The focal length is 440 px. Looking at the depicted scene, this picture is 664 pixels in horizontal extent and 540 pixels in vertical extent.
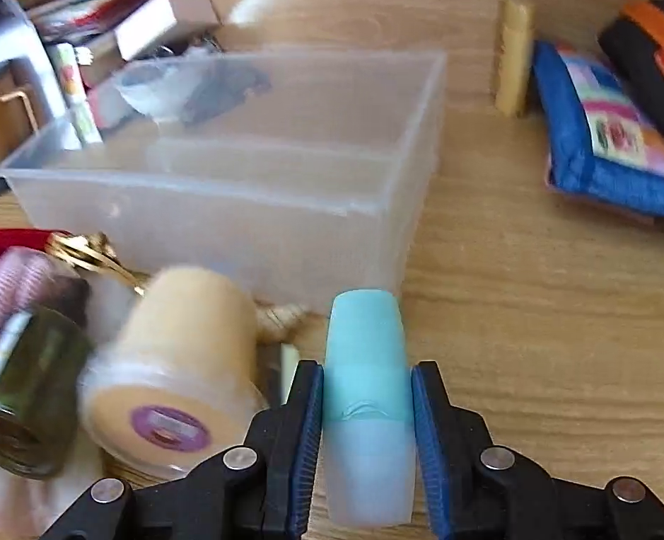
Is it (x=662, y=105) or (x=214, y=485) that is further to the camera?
(x=662, y=105)

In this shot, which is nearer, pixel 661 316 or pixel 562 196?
pixel 661 316

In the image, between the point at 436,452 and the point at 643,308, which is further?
the point at 643,308

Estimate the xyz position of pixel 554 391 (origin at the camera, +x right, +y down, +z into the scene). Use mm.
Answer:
(97, 54, 169)

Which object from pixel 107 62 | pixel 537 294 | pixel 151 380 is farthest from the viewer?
pixel 107 62

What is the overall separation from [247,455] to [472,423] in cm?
4.8

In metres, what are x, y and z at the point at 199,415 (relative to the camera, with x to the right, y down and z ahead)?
(-0.043, 0.046, 0.130)

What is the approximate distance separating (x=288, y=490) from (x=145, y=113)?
0.398 meters

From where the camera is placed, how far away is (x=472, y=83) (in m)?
0.368

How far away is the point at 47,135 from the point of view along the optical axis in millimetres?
252

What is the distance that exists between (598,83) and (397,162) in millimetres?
189

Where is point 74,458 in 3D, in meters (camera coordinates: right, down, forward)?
(-0.107, 0.076, 0.144)

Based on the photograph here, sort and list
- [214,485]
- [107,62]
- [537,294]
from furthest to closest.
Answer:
[107,62], [537,294], [214,485]

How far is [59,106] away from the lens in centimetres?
34.8

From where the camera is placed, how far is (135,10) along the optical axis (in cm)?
34.9

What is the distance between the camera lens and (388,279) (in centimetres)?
17.6

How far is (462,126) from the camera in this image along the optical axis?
0.331 m

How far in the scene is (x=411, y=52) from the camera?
0.363 metres

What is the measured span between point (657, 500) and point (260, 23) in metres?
0.446

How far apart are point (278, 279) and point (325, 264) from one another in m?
0.031

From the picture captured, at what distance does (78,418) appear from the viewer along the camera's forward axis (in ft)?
0.435

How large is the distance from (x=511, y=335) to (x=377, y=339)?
10.2 cm

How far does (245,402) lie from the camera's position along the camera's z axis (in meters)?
0.133
